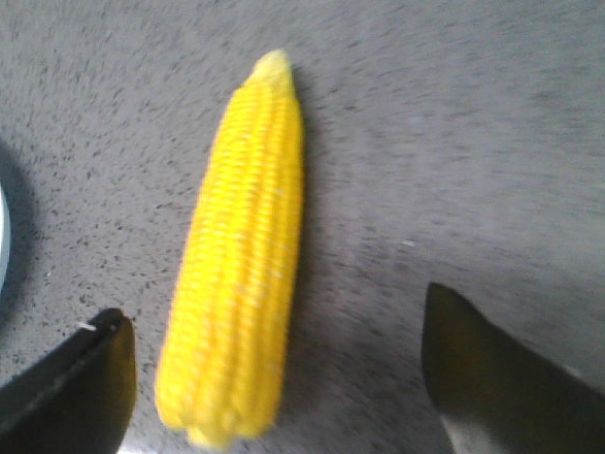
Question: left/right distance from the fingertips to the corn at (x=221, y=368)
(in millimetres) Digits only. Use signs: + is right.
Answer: -22

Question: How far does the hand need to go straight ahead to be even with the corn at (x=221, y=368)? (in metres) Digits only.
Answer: 0.053

